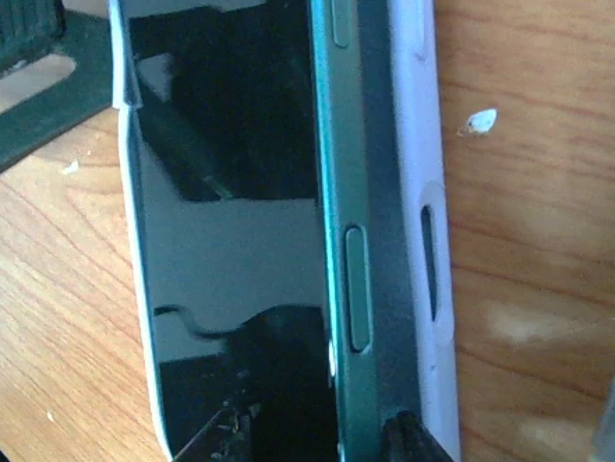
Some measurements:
Query: I'd like to know which is nearer the camera: the spot at pixel (35, 134) or the spot at pixel (276, 9).
[A] the spot at pixel (276, 9) [B] the spot at pixel (35, 134)
Result: A
Query: I'd like to know which is nearer the camera: the spot at pixel (0, 190) or the spot at pixel (23, 16).
[A] the spot at pixel (23, 16) [B] the spot at pixel (0, 190)
Result: A
Query: I'd like to know which is nearer the camera: the spot at pixel (301, 136) or the spot at pixel (80, 94).
[A] the spot at pixel (301, 136) [B] the spot at pixel (80, 94)
Result: A
Query: Depth of the spot at pixel (593, 144) from the viewer?
[A] 8 centimetres [B] 6 centimetres [C] 11 centimetres
Result: A
Query: Judging from the image, how far is the spot at pixel (0, 190) from the spot at pixel (80, 94)?
[A] 9 centimetres [B] 5 centimetres
Result: A
